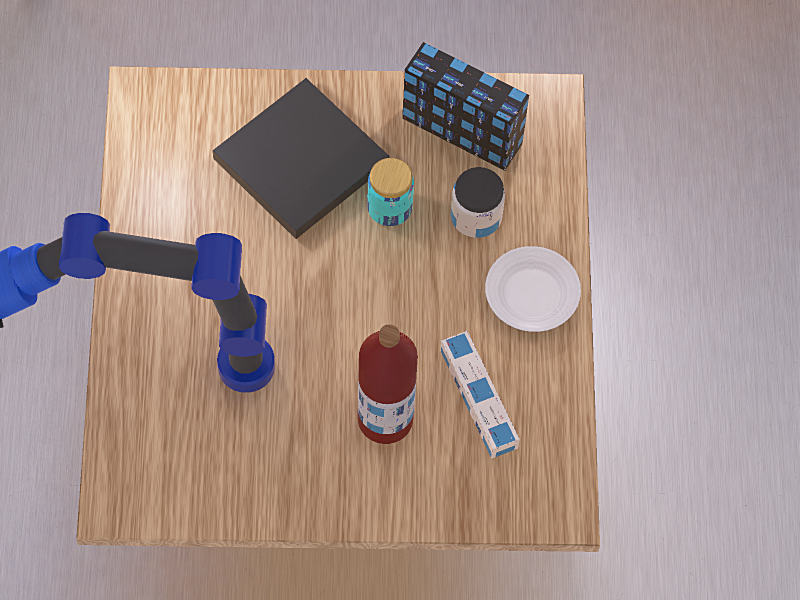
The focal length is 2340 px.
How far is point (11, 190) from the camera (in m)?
4.600
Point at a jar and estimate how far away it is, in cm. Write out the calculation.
Pixel: (477, 202)
Endpoints: (474, 237), (481, 167)
Size in the image = sqrt((481 - 474)^2 + (237 - 167)^2) = 70 px
Physical size: about 11.7 cm
Depth = focal length * physical size / size in the image = 2340 * 11.7 / 70 = 391.1 cm
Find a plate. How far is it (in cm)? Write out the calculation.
Pixel: (533, 289)
Endpoints: (501, 257), (564, 320)
Size in the image = sqrt((564 - 501)^2 + (320 - 257)^2) = 89 px
Physical size: about 15.0 cm
Depth = focal length * physical size / size in the image = 2340 * 15.0 / 89 = 394.4 cm
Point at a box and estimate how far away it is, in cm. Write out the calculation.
Pixel: (479, 394)
Endpoints: (452, 336), (506, 452)
Size in the image = sqrt((506 - 452)^2 + (452 - 336)^2) = 128 px
Physical size: about 20.9 cm
Depth = focal length * physical size / size in the image = 2340 * 20.9 / 128 = 382.1 cm
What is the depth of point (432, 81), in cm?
379.3
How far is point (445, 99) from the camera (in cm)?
381.4
